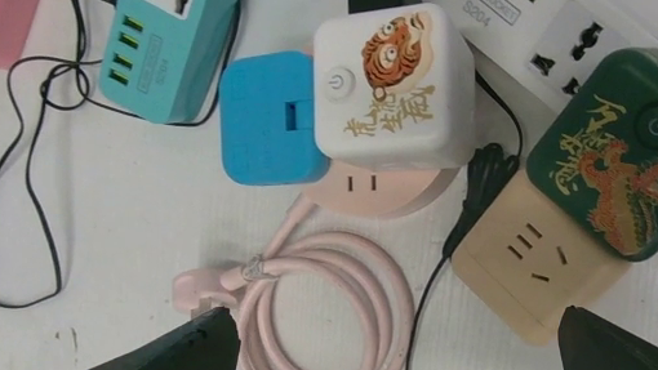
Operator: If the gripper moved left, as seen from its wrist camera, would that carry it toward the likeliest plug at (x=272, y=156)? Return JSON.
Robot: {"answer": "yes"}
Operator: If a detector's box slid from the white cube at (x=394, y=66) onto the likeliest plug by mistake, did it slide right or left? Return JSON.
Robot: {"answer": "left"}
